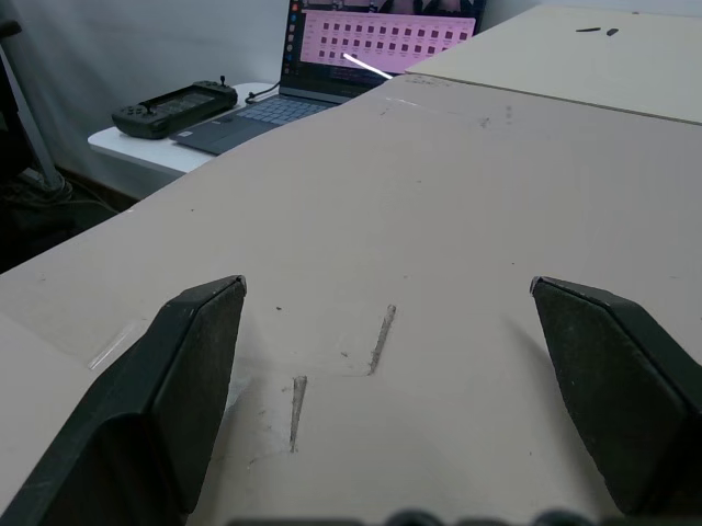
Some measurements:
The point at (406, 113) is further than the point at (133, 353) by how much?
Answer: 196 millimetres
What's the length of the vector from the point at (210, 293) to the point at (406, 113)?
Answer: 212 millimetres
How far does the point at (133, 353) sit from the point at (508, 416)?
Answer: 81 millimetres
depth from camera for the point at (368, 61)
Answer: 760 millimetres
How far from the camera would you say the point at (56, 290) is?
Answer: 128 millimetres
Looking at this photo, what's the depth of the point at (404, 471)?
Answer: 90 millimetres
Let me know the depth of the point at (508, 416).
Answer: 100 millimetres
